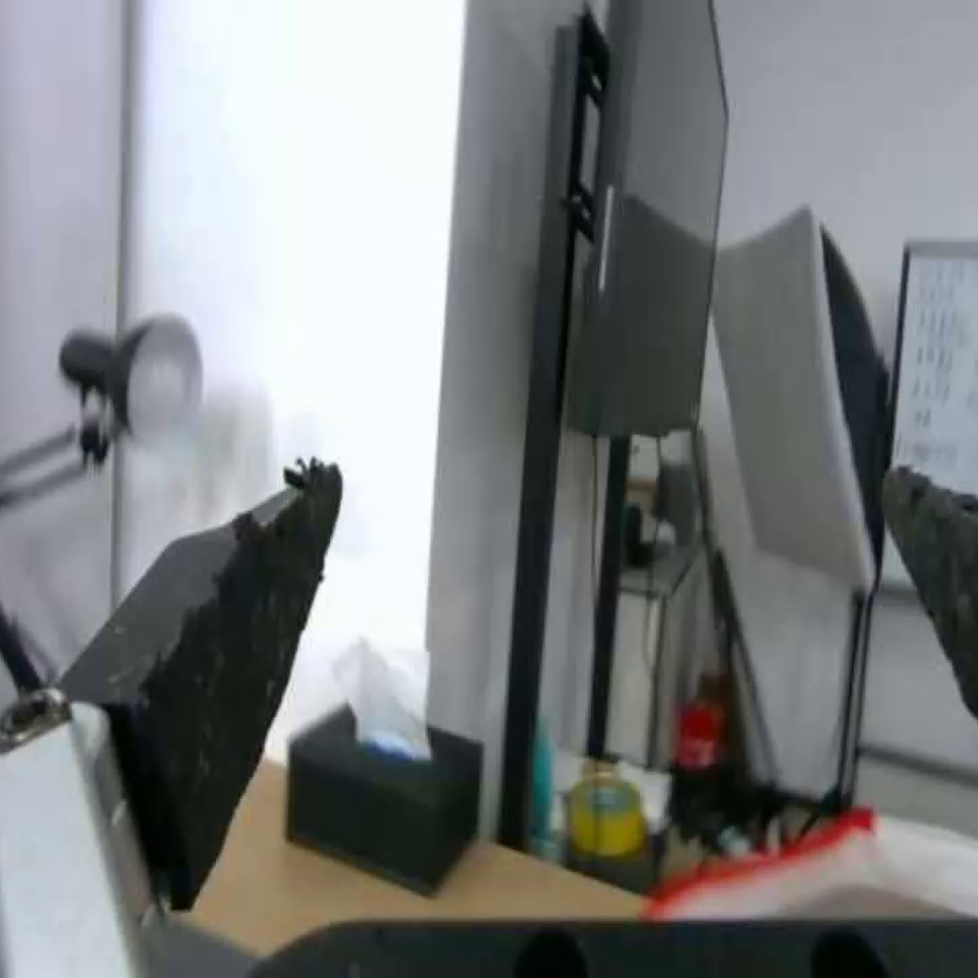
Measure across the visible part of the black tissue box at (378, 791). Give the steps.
Physical span ~ 23.1 cm
Endpoints: (289, 758), (476, 828)
Span in the image = sqrt((476 - 289)**2 + (828 - 758)**2) = 200 px
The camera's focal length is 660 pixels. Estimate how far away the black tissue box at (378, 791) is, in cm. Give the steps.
Depth = focal length * physical span / span in the image = 660 * 23.1 / 200 = 76.2 cm
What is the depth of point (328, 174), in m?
0.85
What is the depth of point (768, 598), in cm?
282.8
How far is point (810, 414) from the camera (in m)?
1.60
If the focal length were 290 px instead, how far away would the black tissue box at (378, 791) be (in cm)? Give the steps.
Depth = focal length * physical span / span in the image = 290 * 23.1 / 200 = 33.5 cm
